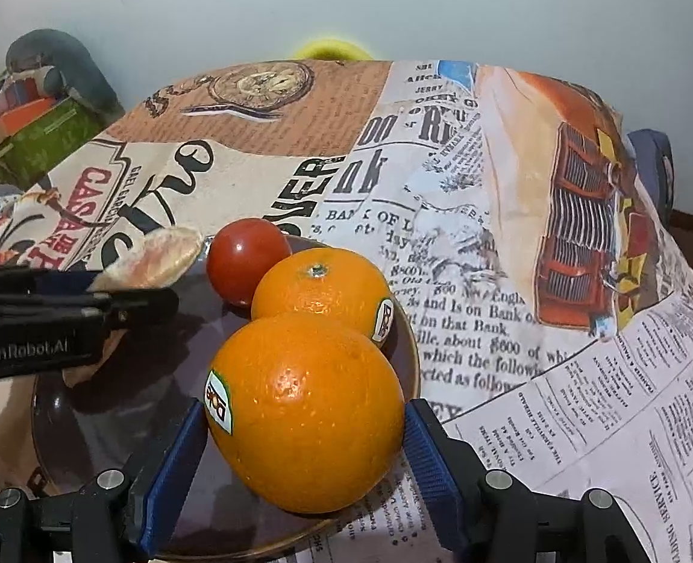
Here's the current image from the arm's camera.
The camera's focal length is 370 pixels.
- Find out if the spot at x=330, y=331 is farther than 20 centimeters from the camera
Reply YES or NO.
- NO
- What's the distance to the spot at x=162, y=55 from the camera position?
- Somewhere near 106.0 centimeters.
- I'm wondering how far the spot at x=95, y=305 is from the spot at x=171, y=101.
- roughly 38.1 centimeters
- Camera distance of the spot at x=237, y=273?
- It's roughly 18.4 centimeters from the lens.
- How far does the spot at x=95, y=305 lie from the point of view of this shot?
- Approximately 12.2 centimeters.
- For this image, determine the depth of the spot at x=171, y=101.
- That's 39.5 centimeters.
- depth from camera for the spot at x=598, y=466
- About 12.1 centimeters.
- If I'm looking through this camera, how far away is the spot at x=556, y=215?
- It's about 23.3 centimeters away.
